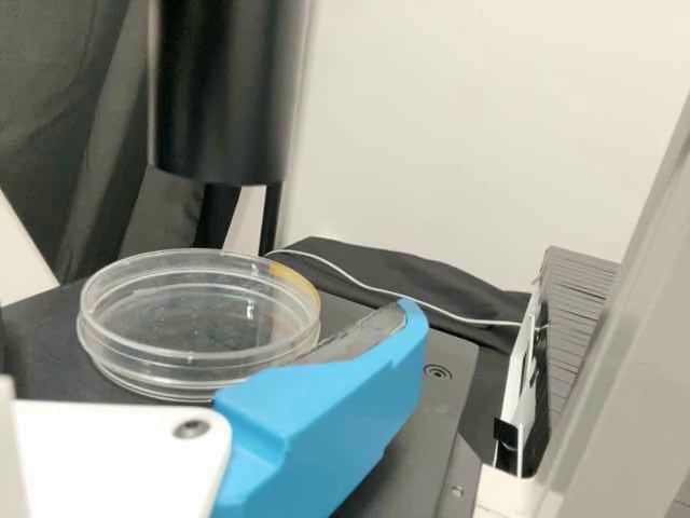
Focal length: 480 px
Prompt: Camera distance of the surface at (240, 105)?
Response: ~134 millimetres

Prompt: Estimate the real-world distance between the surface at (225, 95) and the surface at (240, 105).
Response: ~5 millimetres

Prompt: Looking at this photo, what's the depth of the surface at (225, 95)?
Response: ~132 millimetres

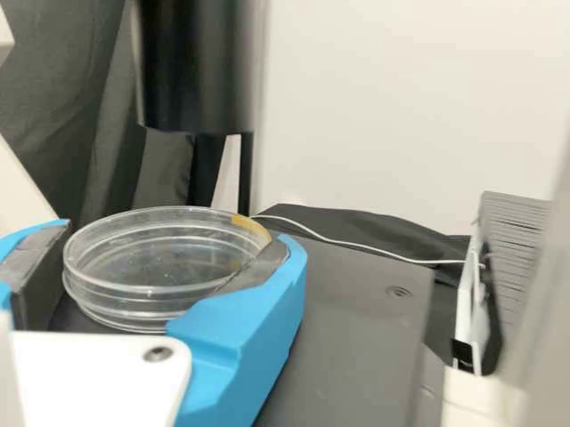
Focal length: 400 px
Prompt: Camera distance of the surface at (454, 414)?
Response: ~138 millimetres

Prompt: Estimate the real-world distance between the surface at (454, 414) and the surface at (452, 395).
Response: ~8 millimetres

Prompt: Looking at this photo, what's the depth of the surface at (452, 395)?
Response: ~145 millimetres

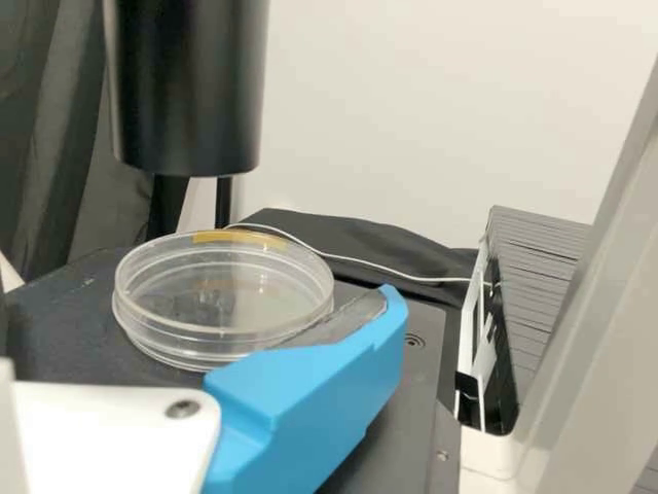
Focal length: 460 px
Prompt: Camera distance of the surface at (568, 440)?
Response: ~131 millimetres

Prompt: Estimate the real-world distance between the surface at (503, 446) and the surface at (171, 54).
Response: ~168 millimetres

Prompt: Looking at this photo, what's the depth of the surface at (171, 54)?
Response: ~124 millimetres

